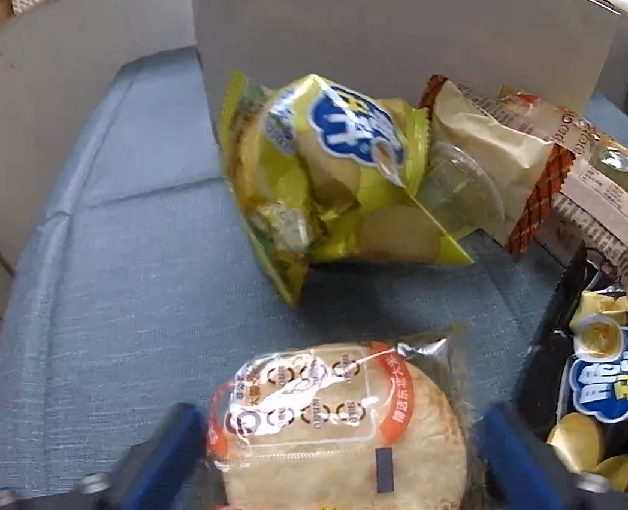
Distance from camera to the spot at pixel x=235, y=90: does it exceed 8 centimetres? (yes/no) yes
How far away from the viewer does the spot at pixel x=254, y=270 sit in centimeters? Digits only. 15.3
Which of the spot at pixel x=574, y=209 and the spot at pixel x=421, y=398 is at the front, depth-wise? spot at pixel x=421, y=398
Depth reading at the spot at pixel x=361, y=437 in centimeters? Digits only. 9.1
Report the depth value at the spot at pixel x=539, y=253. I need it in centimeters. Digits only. 15.7
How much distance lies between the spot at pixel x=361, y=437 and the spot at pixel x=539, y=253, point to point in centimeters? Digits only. 13.0
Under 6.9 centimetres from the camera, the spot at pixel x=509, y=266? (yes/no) no
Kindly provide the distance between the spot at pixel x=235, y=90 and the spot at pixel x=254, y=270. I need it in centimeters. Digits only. 7.8
